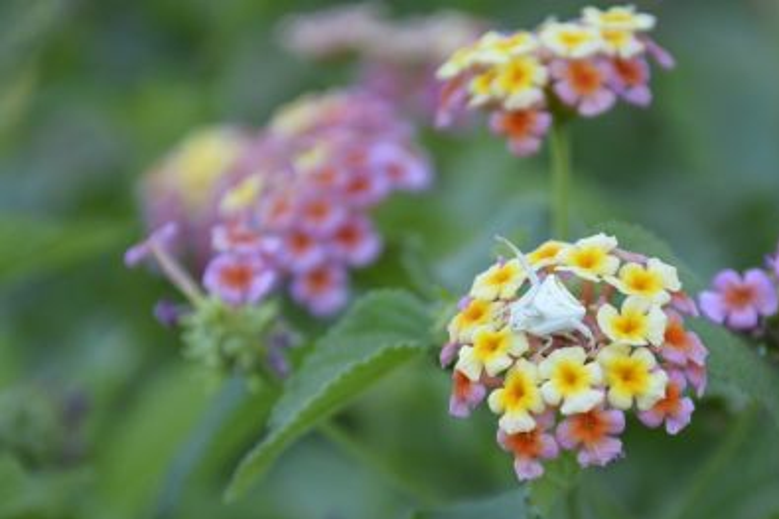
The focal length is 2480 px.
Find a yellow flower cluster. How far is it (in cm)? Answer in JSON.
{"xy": [570, 342], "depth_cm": 26.0}
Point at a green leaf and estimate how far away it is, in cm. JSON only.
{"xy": [730, 354], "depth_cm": 26.8}
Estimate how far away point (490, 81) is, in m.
0.296
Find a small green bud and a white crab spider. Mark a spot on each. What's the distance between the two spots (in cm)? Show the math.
Small green bud: pixel (235, 338), depth ≈ 29.6 cm
White crab spider: pixel (545, 304), depth ≈ 25.6 cm
Gap in the image plane ≈ 3.6 cm
Depth gap = 29.6 − 25.6 = 4.0 cm
Total distance = √(gap in the image plane² + depth gap²) = √(3.6² + 4.0²) = 5.4 cm
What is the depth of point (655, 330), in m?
0.256
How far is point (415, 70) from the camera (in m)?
0.423
